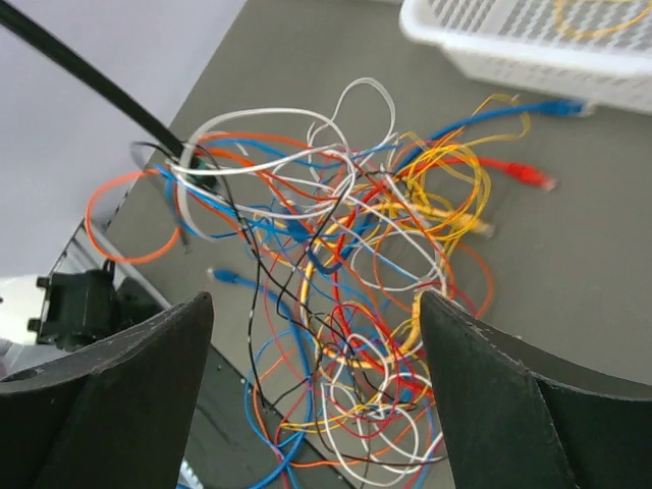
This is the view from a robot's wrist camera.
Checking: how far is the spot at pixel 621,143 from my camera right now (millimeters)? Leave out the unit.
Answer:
338
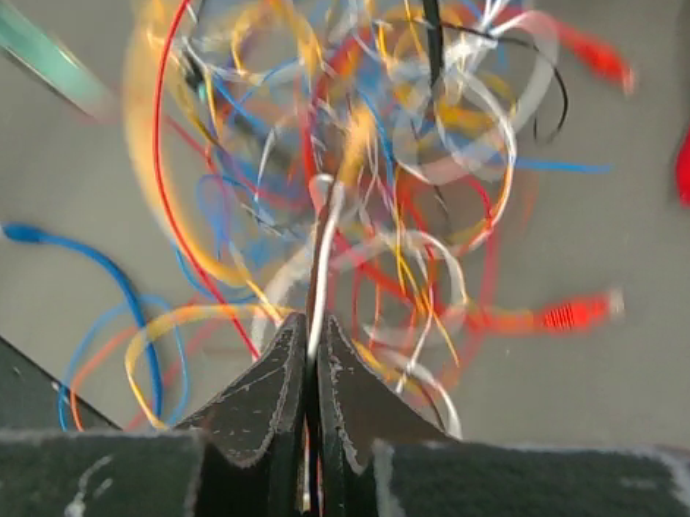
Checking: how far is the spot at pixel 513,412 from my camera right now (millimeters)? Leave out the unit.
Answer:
331
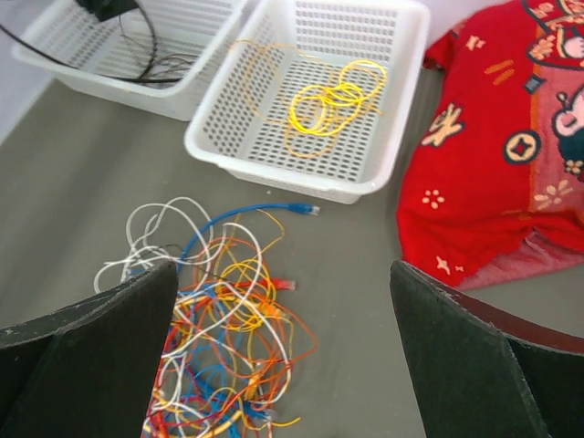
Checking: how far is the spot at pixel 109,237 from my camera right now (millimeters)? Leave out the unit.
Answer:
528
